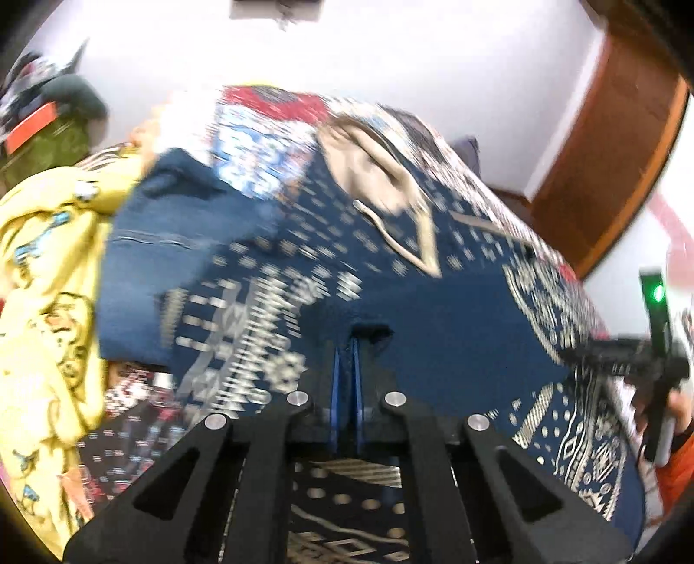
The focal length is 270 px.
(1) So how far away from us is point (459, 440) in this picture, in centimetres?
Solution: Roughly 6.0 cm from the viewpoint.
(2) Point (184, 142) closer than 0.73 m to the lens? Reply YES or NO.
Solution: YES
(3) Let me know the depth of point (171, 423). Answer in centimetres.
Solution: Roughly 15.6 cm.
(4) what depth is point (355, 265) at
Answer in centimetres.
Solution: It's about 23.9 cm away.
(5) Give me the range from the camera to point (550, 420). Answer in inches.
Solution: 6.5 in or so.
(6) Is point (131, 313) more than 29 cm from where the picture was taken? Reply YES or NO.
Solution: NO
